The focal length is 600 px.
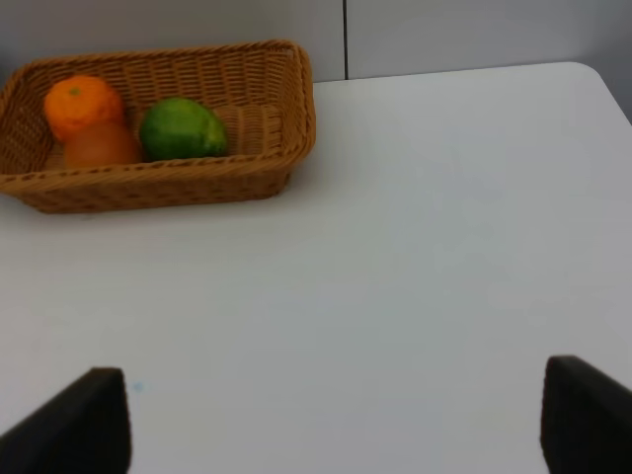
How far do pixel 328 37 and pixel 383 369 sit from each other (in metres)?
0.394

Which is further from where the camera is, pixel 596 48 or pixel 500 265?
pixel 596 48

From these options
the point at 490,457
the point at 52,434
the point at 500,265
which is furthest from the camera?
the point at 500,265

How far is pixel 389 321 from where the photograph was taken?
18.32 inches

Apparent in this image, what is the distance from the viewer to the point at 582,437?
0.338ft

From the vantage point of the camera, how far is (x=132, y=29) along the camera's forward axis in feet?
2.127

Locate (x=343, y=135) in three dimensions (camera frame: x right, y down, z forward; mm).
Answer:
(26, -108, 633)

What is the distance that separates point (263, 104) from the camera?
0.675 metres

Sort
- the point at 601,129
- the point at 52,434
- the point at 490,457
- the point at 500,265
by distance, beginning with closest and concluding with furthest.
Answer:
the point at 52,434
the point at 490,457
the point at 500,265
the point at 601,129

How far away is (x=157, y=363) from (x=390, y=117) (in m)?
0.361

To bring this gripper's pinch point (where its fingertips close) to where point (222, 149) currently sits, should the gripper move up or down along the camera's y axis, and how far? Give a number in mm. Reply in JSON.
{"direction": "up", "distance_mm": 114}

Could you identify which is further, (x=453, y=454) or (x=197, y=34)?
(x=197, y=34)

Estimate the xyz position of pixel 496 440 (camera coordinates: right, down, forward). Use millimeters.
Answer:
(116, 132, 396)

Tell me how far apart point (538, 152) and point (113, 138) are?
1.333 ft

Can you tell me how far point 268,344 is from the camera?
1.496 ft

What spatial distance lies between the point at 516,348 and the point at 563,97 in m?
0.343

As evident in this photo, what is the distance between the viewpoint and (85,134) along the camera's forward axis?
551 millimetres

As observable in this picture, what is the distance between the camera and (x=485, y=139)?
0.618m

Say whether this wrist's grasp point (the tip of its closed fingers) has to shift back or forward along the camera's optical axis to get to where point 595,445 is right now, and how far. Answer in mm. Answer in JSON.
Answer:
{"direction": "back", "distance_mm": 21}

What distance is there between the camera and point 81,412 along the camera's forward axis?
3.89 inches

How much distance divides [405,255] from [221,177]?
0.556 ft

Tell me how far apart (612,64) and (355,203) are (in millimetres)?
391

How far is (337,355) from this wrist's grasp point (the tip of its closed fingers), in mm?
331

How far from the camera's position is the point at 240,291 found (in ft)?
1.618

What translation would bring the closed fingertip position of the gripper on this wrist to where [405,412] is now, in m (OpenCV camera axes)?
(0.057, 0.089, 0.293)

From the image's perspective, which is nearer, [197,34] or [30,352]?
[30,352]

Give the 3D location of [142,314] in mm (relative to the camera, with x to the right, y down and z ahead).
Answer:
(-140, 61, 481)
